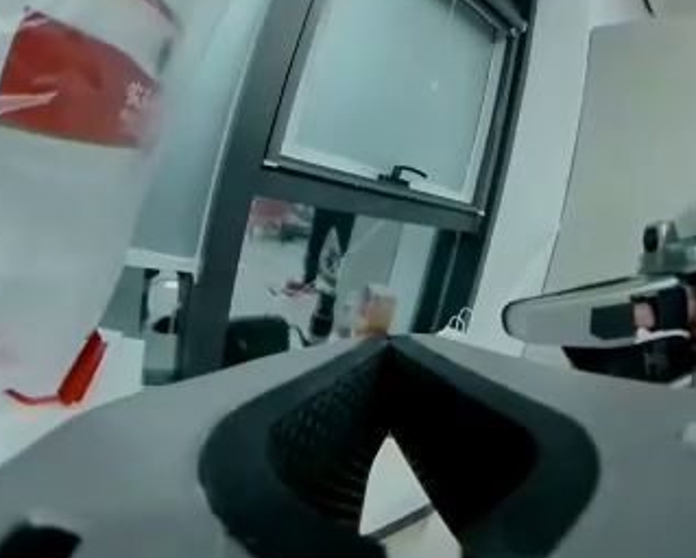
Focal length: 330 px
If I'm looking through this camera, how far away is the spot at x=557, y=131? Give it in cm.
I'd say 93.4 cm.
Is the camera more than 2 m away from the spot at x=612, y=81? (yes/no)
No
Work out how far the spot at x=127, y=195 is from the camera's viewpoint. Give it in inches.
The camera is 8.9 in from the spot at x=127, y=195.
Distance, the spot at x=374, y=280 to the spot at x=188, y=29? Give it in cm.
Somewhere around 117.5 cm.
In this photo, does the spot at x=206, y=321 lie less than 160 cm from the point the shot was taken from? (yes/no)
Yes
